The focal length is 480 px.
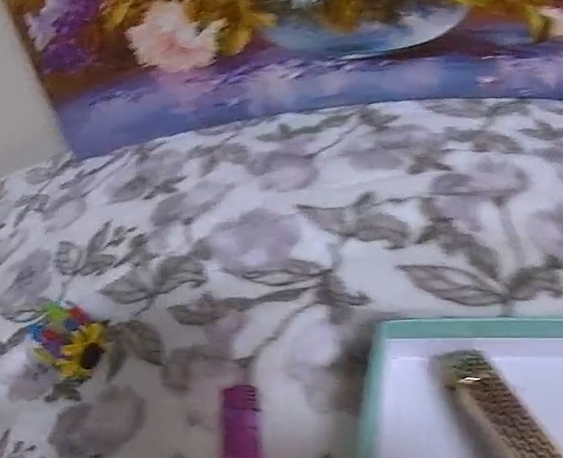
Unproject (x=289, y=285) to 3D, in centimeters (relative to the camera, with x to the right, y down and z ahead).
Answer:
(0.4, 3.2, 27.3)

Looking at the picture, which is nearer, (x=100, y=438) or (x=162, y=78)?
(x=100, y=438)

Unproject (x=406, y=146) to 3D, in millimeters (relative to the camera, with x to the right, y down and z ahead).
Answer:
(91, -64, 349)

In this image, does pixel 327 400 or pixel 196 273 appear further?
pixel 196 273

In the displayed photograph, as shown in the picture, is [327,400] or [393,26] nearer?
[327,400]

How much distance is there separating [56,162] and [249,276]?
332 millimetres

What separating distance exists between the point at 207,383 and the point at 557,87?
0.366 m

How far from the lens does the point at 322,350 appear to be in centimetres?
24.2

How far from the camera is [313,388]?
0.230 m

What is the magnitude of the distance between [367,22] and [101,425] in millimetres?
348

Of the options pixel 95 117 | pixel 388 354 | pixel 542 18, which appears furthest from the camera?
pixel 95 117

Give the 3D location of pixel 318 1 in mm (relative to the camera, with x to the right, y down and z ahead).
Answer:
(27, -188, 359)

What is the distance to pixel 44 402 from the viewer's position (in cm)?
26.8

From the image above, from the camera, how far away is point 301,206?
327 millimetres

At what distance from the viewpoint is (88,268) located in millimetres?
346

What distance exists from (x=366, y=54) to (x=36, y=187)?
35.2 centimetres

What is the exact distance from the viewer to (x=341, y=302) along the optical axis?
26.1 cm

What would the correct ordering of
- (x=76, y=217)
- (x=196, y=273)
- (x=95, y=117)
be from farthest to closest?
(x=95, y=117), (x=76, y=217), (x=196, y=273)

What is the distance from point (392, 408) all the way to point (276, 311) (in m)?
0.086

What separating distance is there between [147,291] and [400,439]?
0.598 feet

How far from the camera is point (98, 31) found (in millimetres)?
393

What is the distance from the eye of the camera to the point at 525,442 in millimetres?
155

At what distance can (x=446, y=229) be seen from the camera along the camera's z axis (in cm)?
28.3
